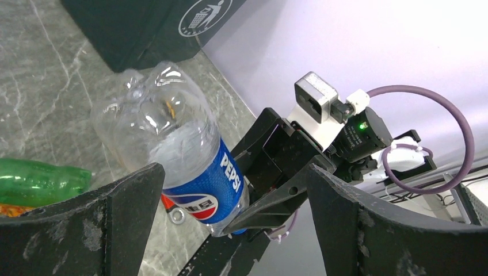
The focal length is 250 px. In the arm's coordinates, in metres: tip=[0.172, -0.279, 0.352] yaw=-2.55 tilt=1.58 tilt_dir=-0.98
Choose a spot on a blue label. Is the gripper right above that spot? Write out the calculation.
Blue label: at (207, 196)
Going straight down, the gripper lands at: (194, 194)
Offset right in the picture ≈ 0.013 m
Offset up in the picture ≈ 0.005 m
Picture right, in the arm's axes = (cos(yaw), sin(yaw)) = (cos(-2.55), sin(-2.55)) = (-0.830, -0.558)
Picture up, in the arm's axes = (-sin(yaw), cos(yaw)) = (0.558, -0.830)
Move = offset right × picture right + offset up × picture up = 0.013 × (-0.830, -0.558) + 0.005 × (0.558, -0.830) = (-0.008, -0.011) m
Target = tip + move = (0.172, -0.279) + (-0.008, -0.011) = (0.164, -0.290) m
Length of the move = √((-0.008)² + (-0.011)²) = 0.014 m
Lined up (within 0.02 m)? 0.014 < 0.02, so yes
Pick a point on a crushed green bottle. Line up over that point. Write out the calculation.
Crushed green bottle: at (38, 183)
Going straight down, the gripper lands at: (194, 194)
Offset right in the picture ≈ -0.100 m
Offset up in the picture ≈ 0.073 m
Picture right, in the arm's axes = (cos(yaw), sin(yaw)) = (cos(-2.55), sin(-2.55)) = (-0.830, -0.558)
Picture up, in the arm's axes = (-sin(yaw), cos(yaw)) = (0.558, -0.830)
Move = offset right × picture right + offset up × picture up = -0.100 × (-0.830, -0.558) + 0.073 × (0.558, -0.830) = (0.124, -0.005) m
Target = tip + move = (0.172, -0.279) + (0.124, -0.005) = (0.296, -0.284) m
Length of the move = √(0.124² + (-0.005)²) = 0.124 m
Lined up already (within 0.02 m)? 0.124 ≥ 0.02, so no
